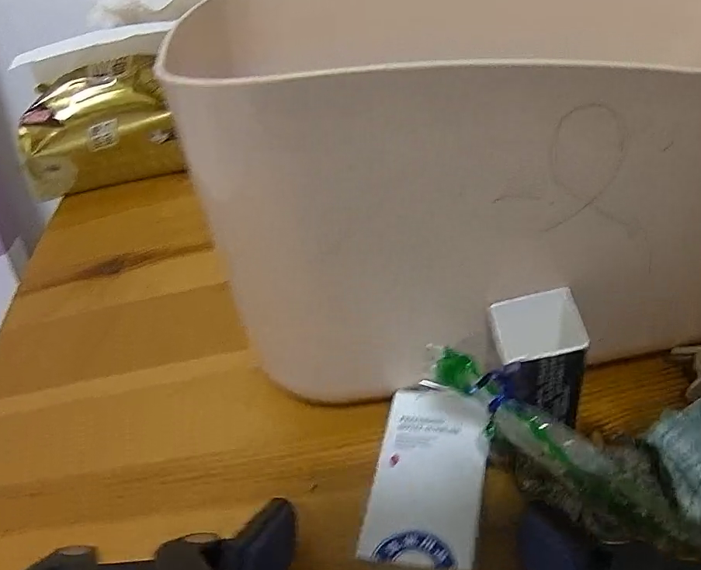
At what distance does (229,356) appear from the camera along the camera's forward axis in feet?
0.726

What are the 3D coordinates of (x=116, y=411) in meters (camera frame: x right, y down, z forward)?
(-0.090, 0.045, 0.205)

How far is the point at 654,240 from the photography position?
148 mm

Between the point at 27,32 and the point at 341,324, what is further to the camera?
the point at 27,32

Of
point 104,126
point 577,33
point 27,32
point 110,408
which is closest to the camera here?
point 110,408

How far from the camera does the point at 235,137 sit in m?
0.124

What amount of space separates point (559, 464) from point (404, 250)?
64mm

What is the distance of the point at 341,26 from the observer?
0.280m

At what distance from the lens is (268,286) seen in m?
0.155

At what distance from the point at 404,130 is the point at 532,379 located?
0.071m

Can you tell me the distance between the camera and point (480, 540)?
0.149m

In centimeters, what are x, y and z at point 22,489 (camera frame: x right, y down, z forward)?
(-12.3, 6.9, 17.9)

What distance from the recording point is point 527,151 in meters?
0.125

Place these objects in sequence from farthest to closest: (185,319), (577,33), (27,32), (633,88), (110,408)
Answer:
1. (27,32)
2. (577,33)
3. (185,319)
4. (110,408)
5. (633,88)

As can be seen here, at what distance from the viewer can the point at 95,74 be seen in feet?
1.145

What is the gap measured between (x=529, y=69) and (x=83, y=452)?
188 millimetres

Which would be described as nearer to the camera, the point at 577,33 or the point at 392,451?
the point at 392,451

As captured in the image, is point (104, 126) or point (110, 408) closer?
point (110, 408)

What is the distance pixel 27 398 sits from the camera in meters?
0.216

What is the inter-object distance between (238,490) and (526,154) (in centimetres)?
12.9

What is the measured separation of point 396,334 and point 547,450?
56mm

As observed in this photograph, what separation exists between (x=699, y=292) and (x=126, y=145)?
0.327 m

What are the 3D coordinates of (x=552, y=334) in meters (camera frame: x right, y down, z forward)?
(0.052, 0.012, 0.144)
